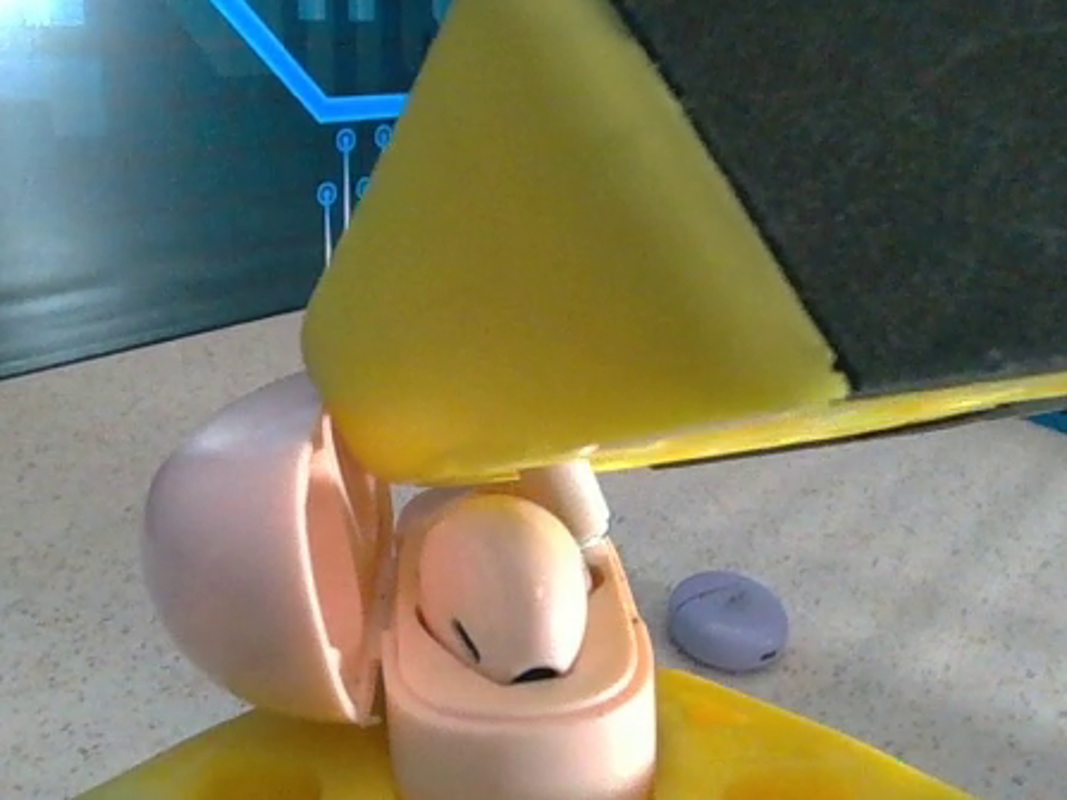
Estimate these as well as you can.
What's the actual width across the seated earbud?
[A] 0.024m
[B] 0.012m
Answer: B
